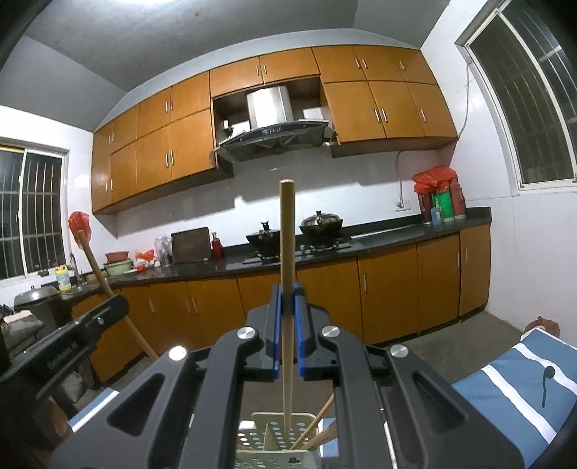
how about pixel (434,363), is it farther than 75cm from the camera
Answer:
yes
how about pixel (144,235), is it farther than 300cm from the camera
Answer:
no
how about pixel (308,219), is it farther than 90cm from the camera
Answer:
yes
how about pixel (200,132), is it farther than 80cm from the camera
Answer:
yes
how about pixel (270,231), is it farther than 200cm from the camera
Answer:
no
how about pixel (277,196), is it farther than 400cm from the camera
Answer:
no
